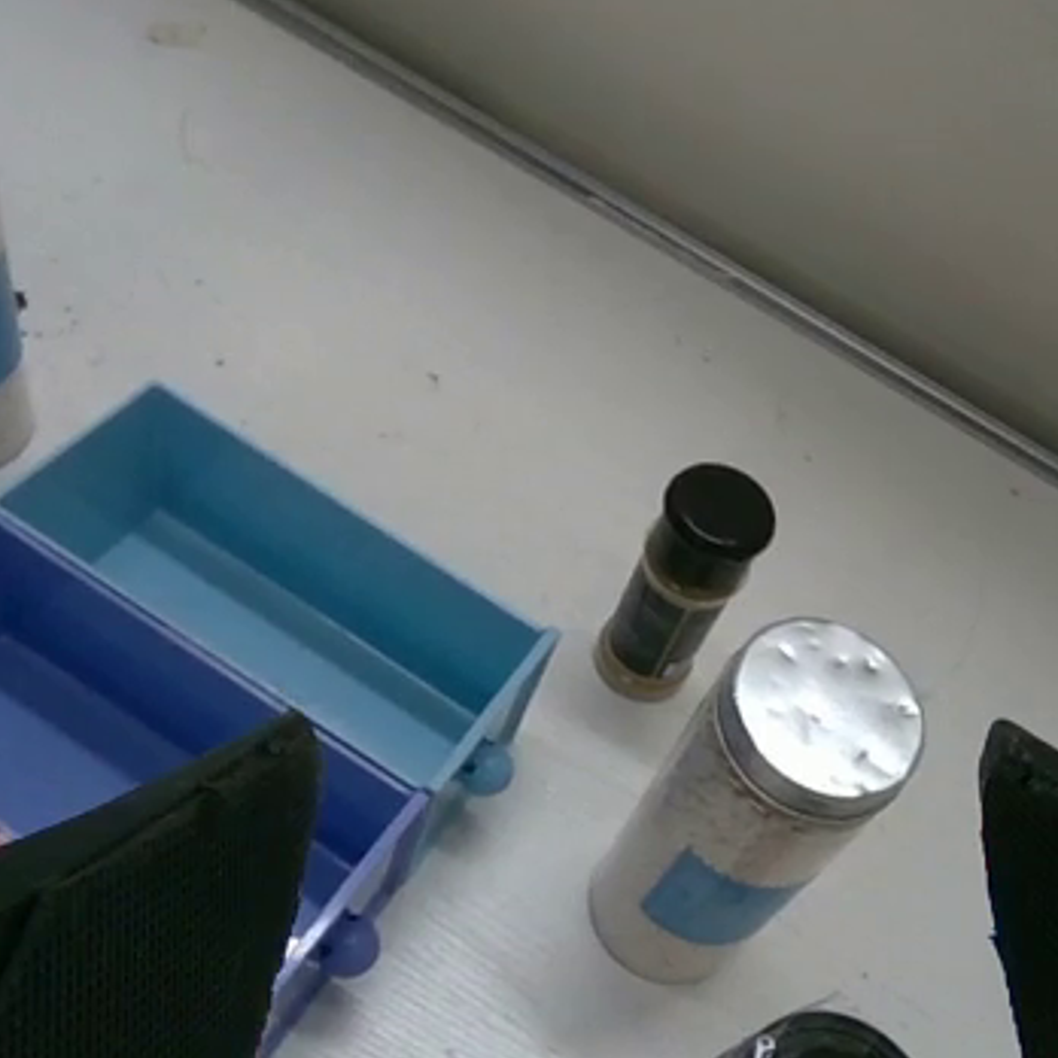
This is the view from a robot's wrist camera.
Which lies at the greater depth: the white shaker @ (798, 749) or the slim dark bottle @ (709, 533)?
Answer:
slim dark bottle
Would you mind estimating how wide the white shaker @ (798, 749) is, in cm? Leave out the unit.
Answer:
5.5
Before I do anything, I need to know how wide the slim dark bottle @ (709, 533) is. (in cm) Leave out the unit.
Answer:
3.5
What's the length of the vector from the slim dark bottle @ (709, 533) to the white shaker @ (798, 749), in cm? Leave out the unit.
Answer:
11.4
